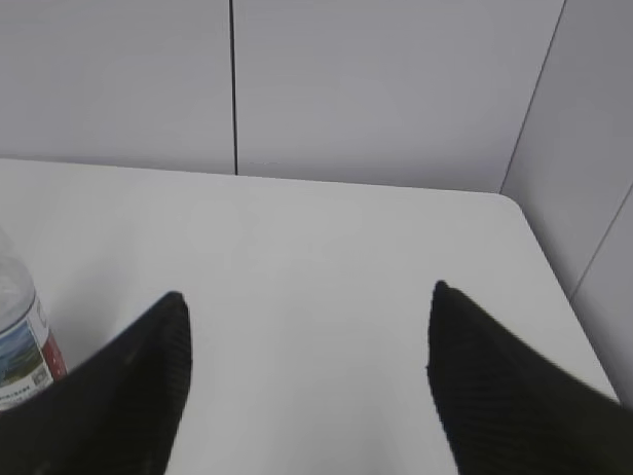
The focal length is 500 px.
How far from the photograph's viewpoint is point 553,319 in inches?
20.51

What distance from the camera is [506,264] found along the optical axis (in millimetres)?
579

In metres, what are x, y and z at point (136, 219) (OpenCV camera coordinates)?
(-0.211, -0.021, 0.592)

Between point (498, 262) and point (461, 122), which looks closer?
point (498, 262)

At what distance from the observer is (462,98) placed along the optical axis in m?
0.640

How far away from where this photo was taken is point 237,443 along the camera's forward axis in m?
0.399

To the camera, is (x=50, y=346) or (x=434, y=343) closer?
(x=434, y=343)

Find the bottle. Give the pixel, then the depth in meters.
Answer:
(14, 344), 0.322 meters

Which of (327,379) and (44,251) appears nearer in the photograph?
(327,379)

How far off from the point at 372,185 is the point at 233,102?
0.697 ft

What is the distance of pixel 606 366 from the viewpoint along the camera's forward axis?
0.508 meters

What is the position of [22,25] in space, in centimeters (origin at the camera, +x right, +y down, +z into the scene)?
(-33.6, -24.3, 57.1)

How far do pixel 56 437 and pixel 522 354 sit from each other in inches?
2.88

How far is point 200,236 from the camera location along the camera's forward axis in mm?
577

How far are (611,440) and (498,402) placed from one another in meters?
0.020

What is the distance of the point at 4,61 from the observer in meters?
0.599

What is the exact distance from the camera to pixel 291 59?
0.598 meters

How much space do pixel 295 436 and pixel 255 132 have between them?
39.3 cm
